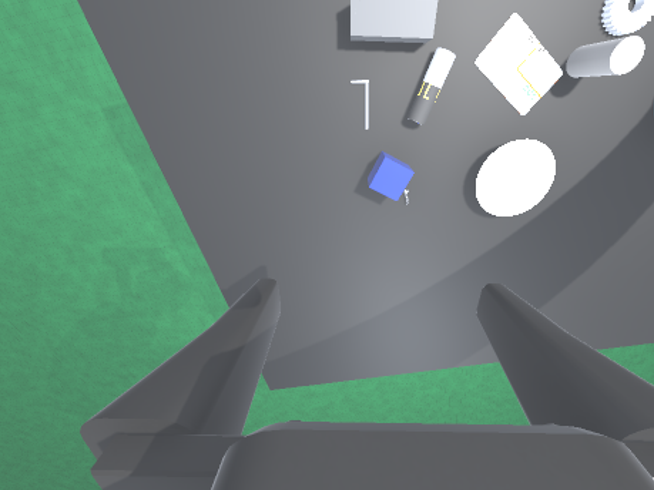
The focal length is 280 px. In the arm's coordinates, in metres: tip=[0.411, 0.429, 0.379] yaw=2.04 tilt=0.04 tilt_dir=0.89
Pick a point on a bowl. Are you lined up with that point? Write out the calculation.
Bowl: pixel (515, 177)
Where the gripper would land: (358, 151)
Error right in the picture ≈ 0.200 m
Error up in the picture ≈ -0.027 m
Picture right, in the arm's axes = (cos(yaw), sin(yaw)) = (cos(2.04), sin(2.04)) = (-0.452, 0.892)
Picture up, in the arm's axes = (-sin(yaw), cos(yaw)) = (-0.892, -0.452)
Move = error right × picture right + error up × picture up = 0.200 × (-0.452, 0.892) + (-0.027) × (-0.892, -0.452) = (-0.066, 0.191) m
Target = tip + move = (0.411, 0.429) + (-0.066, 0.191) = (0.345, 0.620) m
Length of the move = √((-0.066)² + 0.191²) = 0.202 m
Lined up (within 0.02 m)? 0.202 ≥ 0.02, so no
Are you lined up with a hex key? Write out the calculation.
Hex key: pixel (366, 83)
Where the gripper would land: (358, 151)
Error right in the picture ≈ 0.007 m
Error up in the picture ≈ 0.072 m
Picture right, in the arm's axes = (cos(yaw), sin(yaw)) = (cos(2.04), sin(2.04)) = (-0.452, 0.892)
Picture up, in the arm's axes = (-sin(yaw), cos(yaw)) = (-0.892, -0.452)
Move = error right × picture right + error up × picture up = 0.007 × (-0.452, 0.892) + 0.072 × (-0.892, -0.452) = (-0.067, -0.026) m
Target = tip + move = (0.411, 0.429) + (-0.067, -0.026) = (0.344, 0.403) m
Length of the move = √((-0.067)² + (-0.026)²) = 0.072 m
Lined up (within 0.02 m)? 0.072 ≥ 0.02, so no
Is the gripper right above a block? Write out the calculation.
Block: pixel (389, 175)
Where the gripper would land: (358, 151)
Error right in the picture ≈ 0.036 m
Error up in the picture ≈ -0.020 m
Picture right, in the arm's axes = (cos(yaw), sin(yaw)) = (cos(2.04), sin(2.04)) = (-0.452, 0.892)
Picture up, in the arm's axes = (-sin(yaw), cos(yaw)) = (-0.892, -0.452)
Move = error right × picture right + error up × picture up = 0.036 × (-0.452, 0.892) + (-0.020) × (-0.892, -0.452) = (0.002, 0.041) m
Target = tip + move = (0.411, 0.429) + (0.002, 0.041) = (0.413, 0.470) m
Length of the move = √(0.002² + 0.041²) = 0.041 m
Lined up (within 0.02 m)? 0.041 ≥ 0.02, so no
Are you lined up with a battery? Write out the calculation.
Battery: pixel (431, 86)
Where the gripper would land: (358, 151)
Error right in the picture ≈ 0.074 m
Error up in the picture ≈ 0.070 m
Picture right, in the arm's axes = (cos(yaw), sin(yaw)) = (cos(2.04), sin(2.04)) = (-0.452, 0.892)
Picture up, in the arm's axes = (-sin(yaw), cos(yaw)) = (-0.892, -0.452)
Move = error right × picture right + error up × picture up = 0.074 × (-0.452, 0.892) + 0.070 × (-0.892, -0.452) = (-0.096, 0.034) m
Target = tip + move = (0.411, 0.429) + (-0.096, 0.034) = (0.315, 0.463) m
Length of the move = √((-0.096)² + 0.034²) = 0.102 m
Lined up (within 0.02 m)? 0.102 ≥ 0.02, so no
